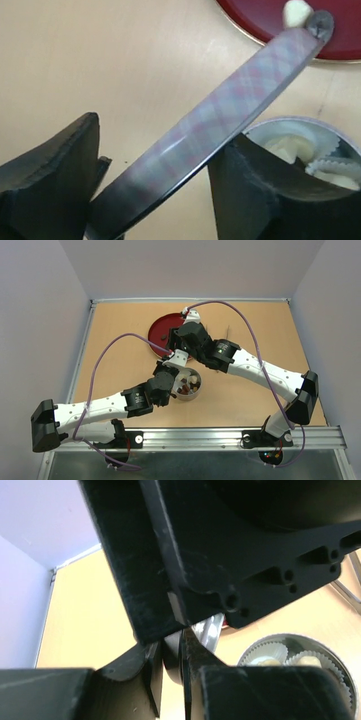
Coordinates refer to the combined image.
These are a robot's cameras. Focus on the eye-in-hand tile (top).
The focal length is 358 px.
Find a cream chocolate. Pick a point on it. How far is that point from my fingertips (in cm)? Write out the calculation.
Where the fingertips would meet: pixel (152, 120), depth ~ 14.9 cm
Cream chocolate: pixel (293, 14), depth ~ 35.4 cm
Ahead = object depth - fingertip depth = 35.4 - 14.9 = 20.5 cm
Right of the fingertips ~ 13.3 cm
Down from the fingertips ~ -7.9 cm
Distance = sqrt(ahead**2 + right**2 + down**2) = sqrt(20.5**2 + 13.3**2 + (-7.9)**2) = 25.7 cm
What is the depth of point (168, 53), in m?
0.427
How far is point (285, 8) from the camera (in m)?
0.361
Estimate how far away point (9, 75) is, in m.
0.529
